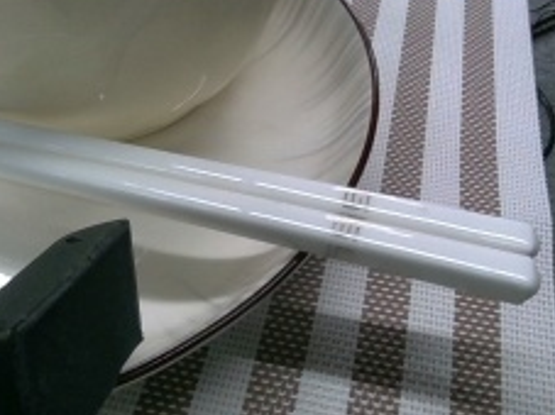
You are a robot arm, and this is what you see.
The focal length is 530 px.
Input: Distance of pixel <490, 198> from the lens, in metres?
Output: The estimated depth of pixel <490, 198> from the camera is 0.150 metres.
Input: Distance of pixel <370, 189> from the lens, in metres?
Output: The estimated depth of pixel <370, 189> from the camera is 0.153 metres.
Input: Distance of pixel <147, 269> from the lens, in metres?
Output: The estimated depth of pixel <147, 269> from the camera is 0.129 metres.
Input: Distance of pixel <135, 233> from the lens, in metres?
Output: The estimated depth of pixel <135, 233> from the camera is 0.135 metres.
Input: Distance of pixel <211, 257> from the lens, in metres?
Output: The estimated depth of pixel <211, 257> from the camera is 0.128 metres.
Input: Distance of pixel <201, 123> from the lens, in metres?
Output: The estimated depth of pixel <201, 123> from the camera is 0.160 metres.
